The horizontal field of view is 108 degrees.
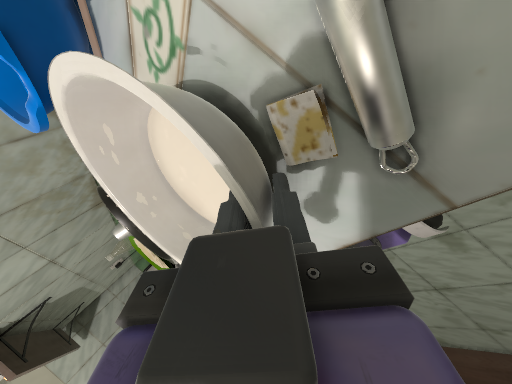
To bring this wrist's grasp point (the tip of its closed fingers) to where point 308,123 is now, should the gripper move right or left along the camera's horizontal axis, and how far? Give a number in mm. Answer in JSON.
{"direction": "right", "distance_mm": 35}

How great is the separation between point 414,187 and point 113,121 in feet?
0.883

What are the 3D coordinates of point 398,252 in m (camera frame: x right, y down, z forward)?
(0.931, 0.395, 1.227)

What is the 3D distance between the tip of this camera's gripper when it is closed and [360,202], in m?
0.087

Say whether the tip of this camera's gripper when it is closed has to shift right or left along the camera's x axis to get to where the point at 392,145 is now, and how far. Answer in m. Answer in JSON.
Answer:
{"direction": "right", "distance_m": 0.073}

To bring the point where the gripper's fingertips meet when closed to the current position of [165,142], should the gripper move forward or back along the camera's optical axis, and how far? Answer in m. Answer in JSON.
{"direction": "forward", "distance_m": 0.055}

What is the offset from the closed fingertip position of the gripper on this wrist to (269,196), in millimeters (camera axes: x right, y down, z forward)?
(6, 5, -12)

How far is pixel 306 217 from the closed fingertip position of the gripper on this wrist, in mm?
77

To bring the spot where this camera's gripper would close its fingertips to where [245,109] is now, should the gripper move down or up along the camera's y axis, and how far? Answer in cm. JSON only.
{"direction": "up", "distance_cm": 7.2}

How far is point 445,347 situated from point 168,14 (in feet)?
8.242

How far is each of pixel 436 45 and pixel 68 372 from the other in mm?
2268

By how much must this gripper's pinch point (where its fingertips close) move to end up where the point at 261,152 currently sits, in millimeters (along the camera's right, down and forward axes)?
(1, -38, 29)

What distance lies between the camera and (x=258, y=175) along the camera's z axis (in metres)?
0.133

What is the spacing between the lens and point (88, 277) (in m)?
1.142

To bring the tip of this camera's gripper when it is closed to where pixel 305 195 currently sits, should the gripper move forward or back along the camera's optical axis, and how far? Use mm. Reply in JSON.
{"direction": "forward", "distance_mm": 32}

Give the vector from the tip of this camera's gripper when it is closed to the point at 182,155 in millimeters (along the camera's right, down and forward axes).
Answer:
(-87, -40, 53)

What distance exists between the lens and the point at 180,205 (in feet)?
0.908

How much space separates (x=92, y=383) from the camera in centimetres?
5.0

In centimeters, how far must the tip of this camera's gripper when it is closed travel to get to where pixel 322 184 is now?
5.9

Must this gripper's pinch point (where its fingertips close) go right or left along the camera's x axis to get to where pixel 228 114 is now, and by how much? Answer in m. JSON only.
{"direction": "left", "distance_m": 0.031}
